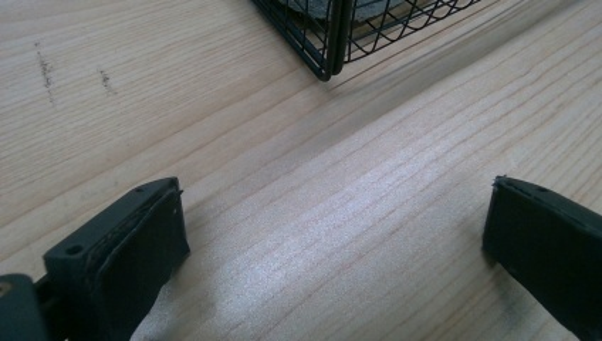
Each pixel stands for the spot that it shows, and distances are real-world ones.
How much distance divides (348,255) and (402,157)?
4.1cm

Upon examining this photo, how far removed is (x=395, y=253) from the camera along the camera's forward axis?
0.095m

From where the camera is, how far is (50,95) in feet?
0.402

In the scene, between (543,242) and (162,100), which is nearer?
(543,242)

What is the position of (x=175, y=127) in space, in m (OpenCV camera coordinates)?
(-0.048, -0.016, 0.116)

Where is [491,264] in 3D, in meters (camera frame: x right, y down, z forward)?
(0.058, 0.029, 0.093)

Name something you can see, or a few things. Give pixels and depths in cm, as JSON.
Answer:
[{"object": "table", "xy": [305, 235], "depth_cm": 9.8}]

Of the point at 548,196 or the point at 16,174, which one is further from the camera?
the point at 16,174

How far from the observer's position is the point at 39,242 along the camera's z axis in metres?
0.096

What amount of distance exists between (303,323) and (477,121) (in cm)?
9.6

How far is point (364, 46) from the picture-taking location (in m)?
0.135

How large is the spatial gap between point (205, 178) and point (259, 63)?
5.6 centimetres

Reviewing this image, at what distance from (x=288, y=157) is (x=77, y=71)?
9.9 centimetres

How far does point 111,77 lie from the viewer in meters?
0.127

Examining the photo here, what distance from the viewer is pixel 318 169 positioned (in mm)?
108

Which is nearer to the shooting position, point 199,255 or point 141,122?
point 199,255

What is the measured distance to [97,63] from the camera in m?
0.131

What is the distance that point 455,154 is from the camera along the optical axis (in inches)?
4.34
